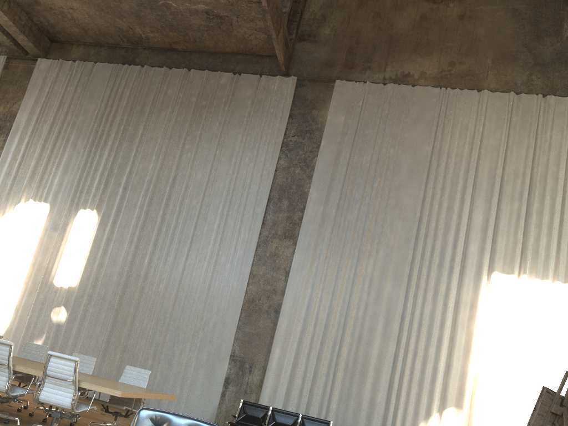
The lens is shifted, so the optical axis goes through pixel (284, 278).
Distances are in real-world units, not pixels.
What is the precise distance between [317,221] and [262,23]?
195 inches

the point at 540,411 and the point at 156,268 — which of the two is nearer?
the point at 540,411

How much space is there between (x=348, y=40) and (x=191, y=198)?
5656 millimetres

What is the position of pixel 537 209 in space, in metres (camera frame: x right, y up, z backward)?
(5.31, 1.46, -10.23)

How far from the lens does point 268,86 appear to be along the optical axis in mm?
12252

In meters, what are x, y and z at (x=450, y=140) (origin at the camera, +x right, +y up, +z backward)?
(3.74, 3.11, -10.96)

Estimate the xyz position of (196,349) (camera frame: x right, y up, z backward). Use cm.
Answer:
(-194, -156, -1082)

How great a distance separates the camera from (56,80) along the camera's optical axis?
536 inches

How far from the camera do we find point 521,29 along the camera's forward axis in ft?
37.8

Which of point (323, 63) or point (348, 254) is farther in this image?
point (323, 63)

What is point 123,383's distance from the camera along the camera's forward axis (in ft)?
24.2

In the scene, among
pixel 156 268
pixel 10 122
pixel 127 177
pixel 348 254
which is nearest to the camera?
pixel 348 254

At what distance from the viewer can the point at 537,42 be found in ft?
37.3

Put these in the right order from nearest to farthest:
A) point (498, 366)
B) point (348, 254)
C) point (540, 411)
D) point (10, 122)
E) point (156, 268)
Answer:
1. point (540, 411)
2. point (498, 366)
3. point (348, 254)
4. point (156, 268)
5. point (10, 122)

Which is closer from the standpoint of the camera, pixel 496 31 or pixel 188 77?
pixel 496 31

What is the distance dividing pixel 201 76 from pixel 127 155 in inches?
111

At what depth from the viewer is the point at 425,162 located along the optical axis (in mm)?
10918

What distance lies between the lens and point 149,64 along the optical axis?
43.7ft

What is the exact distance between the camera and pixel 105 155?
12.6 meters

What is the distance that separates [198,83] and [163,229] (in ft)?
13.3

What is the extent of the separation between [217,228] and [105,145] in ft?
13.3

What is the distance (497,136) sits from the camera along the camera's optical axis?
1078cm

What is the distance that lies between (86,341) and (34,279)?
2251mm
